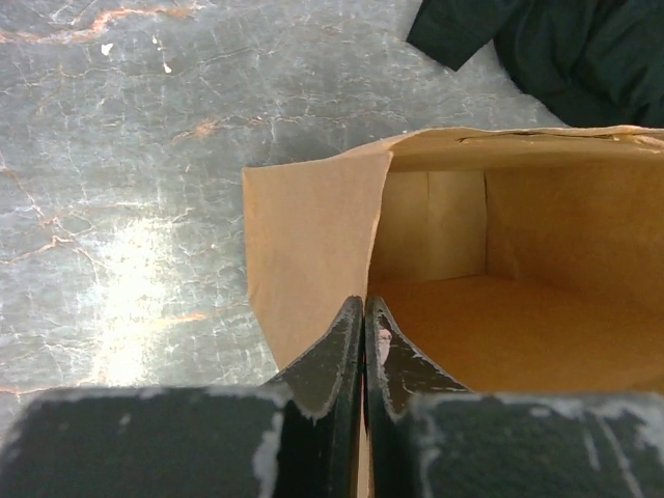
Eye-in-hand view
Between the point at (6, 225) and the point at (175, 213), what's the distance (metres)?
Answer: 0.128 m.
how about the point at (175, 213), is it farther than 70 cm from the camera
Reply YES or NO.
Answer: NO.
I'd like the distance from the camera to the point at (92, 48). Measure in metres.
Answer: 0.384 m.
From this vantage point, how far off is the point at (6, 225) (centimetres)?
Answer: 38.1 cm.
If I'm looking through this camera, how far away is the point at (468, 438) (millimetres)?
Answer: 30 mm.
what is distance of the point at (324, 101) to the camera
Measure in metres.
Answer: 0.432 m.
